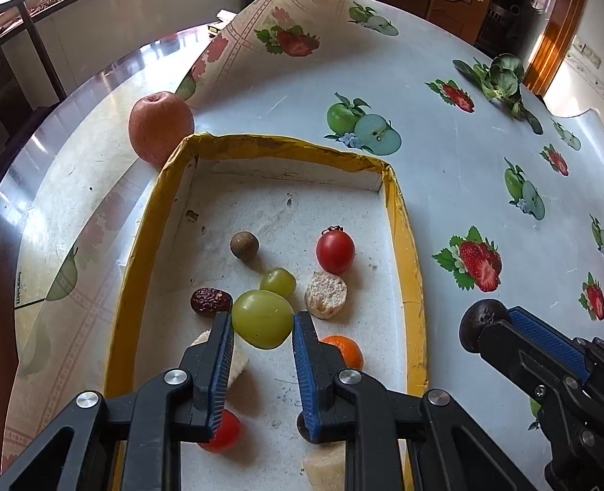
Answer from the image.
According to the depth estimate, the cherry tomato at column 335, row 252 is 0.217 metres from the camera.
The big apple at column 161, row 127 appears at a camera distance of 0.237 metres.
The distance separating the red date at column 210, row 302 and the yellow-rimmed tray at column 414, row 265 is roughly 0.145 metres.
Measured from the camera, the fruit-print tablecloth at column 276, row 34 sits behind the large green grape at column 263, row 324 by 0.235 metres.
